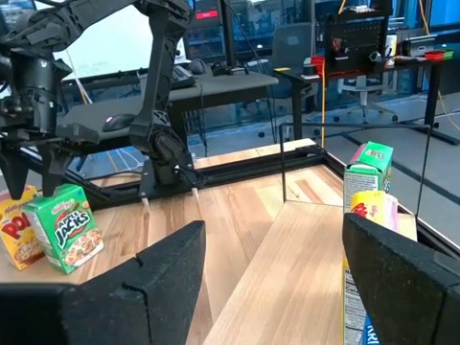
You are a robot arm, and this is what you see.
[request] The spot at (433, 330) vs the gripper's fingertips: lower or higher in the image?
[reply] Lower.
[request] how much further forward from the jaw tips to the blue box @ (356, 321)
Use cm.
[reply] 10.1 cm.
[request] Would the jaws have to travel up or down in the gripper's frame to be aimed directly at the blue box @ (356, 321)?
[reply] Down.
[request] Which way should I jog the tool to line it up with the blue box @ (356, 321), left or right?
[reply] Right.
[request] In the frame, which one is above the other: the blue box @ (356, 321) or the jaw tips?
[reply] The jaw tips.
